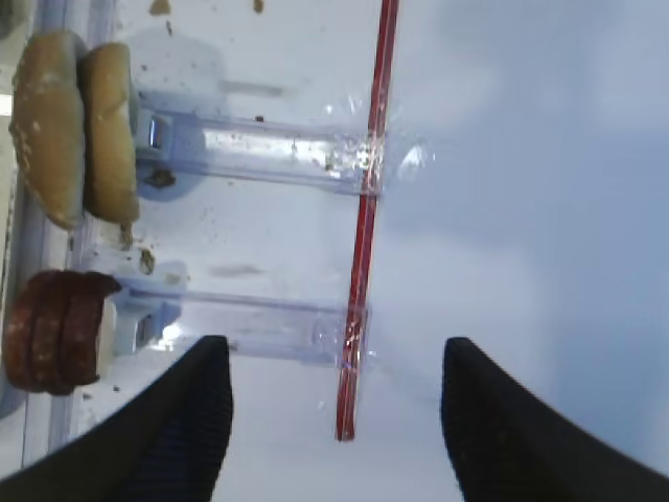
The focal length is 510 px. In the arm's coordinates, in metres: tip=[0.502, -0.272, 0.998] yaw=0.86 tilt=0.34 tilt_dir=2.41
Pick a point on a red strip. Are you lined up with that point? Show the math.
Red strip: at (363, 240)
Where the gripper would land: (331, 277)
Gap right in the picture ~ 0.019 m
Gap up in the picture ~ 0.023 m
Picture right, in the arm's axes = (cos(yaw), sin(yaw)) = (cos(0.86), sin(0.86)) = (0.652, 0.758)
Picture up, in the arm's axes = (-sin(yaw), cos(yaw)) = (-0.758, 0.652)
Move = gap right * picture right + gap up * picture up = 0.019 * (0.652, 0.758) + 0.023 * (-0.758, 0.652) = (-0.005, 0.029) m
New position = tip + move = (0.502, -0.272) + (-0.005, 0.029) = (0.497, -0.243) m
Length of the move = sqrt((-0.005)**2 + 0.029**2) = 0.029 m
Lined up (within 0.02 m)? 0.029 >= 0.02, so no
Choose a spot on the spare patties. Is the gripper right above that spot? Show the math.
Spare patties: at (51, 329)
Where the gripper would land: (331, 277)
Gap right in the picture ~ -0.133 m
Gap up in the picture ~ -0.018 m
Picture right, in the arm's axes = (cos(yaw), sin(yaw)) = (cos(0.86), sin(0.86)) = (0.652, 0.758)
Picture up, in the arm's axes = (-sin(yaw), cos(yaw)) = (-0.758, 0.652)
Move = gap right * picture right + gap up * picture up = -0.133 * (0.652, 0.758) + (-0.018) * (-0.758, 0.652) = (-0.073, -0.113) m
New position = tip + move = (0.502, -0.272) + (-0.073, -0.113) = (0.429, -0.385) m
Length of the move = sqrt((-0.073)**2 + (-0.113)**2) = 0.135 m
Lined up (within 0.02 m)? 0.135 >= 0.02, so no
